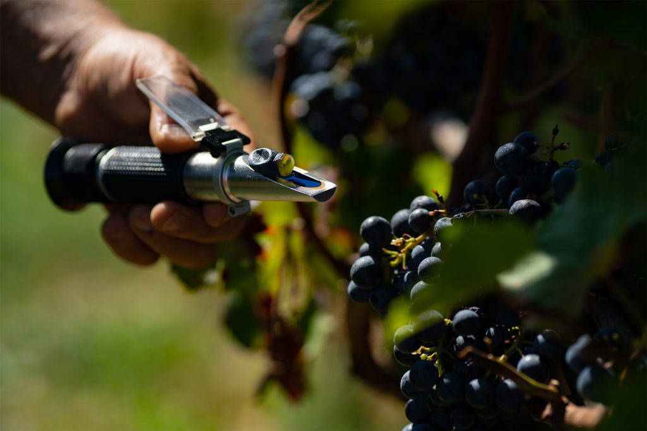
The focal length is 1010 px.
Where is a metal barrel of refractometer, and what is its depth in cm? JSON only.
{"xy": [161, 177], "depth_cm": 57.1}
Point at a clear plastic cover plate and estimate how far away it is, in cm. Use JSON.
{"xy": [182, 106], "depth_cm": 57.5}
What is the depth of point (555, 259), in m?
0.35
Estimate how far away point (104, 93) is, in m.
0.73
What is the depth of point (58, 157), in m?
0.64
